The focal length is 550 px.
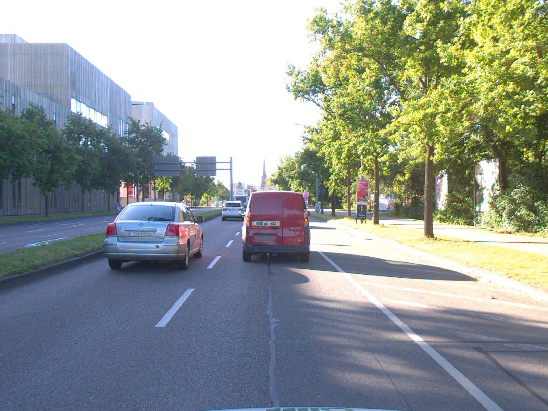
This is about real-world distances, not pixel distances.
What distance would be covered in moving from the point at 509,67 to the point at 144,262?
8.86 metres

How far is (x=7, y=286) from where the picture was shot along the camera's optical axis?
9.24 meters

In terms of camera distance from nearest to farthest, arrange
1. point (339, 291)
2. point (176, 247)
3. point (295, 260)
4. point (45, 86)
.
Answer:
point (339, 291)
point (176, 247)
point (295, 260)
point (45, 86)

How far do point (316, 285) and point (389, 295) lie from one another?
5.01 feet

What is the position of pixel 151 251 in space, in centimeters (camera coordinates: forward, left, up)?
(1088, 239, -86)

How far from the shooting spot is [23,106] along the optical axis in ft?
201

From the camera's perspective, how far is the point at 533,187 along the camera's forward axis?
23.7 metres

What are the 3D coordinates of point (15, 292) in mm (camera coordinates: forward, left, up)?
(9065, 4205, -1346)

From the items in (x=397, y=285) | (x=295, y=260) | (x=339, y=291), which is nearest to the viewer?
(x=339, y=291)

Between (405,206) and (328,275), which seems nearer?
(328,275)

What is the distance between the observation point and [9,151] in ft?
130

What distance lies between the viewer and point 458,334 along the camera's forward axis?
21.5 feet

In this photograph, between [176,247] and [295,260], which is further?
[295,260]

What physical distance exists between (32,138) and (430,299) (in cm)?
3855

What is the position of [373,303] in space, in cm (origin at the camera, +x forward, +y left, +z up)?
(852, -153, -144)

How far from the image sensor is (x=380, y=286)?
10.3 metres

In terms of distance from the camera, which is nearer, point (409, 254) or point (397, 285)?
point (397, 285)

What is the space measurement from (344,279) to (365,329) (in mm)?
4416

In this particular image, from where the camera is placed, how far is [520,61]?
11.6 metres

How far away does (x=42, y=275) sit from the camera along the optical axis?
10.7 meters

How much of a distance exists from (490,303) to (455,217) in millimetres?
29358

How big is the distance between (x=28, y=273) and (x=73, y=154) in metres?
42.9

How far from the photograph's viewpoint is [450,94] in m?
13.8
